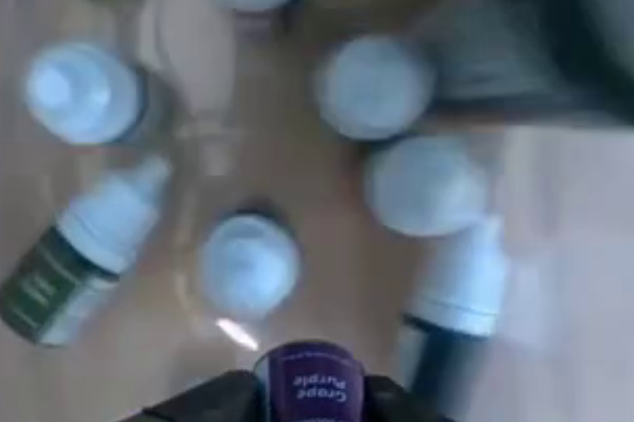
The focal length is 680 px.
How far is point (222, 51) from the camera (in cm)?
14.3
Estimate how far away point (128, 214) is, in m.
0.143
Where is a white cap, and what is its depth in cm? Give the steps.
Position in the image: (84, 86)
Endpoints: (26, 92), (143, 92)
Size in the image = 143 - 26 = 117 px
Actual size ≈ 2.1 cm
Distance from the camera = focal length · actual size / size in the image = 680 · 2.1 / 117 = 12.2 cm
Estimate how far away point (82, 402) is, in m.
0.162
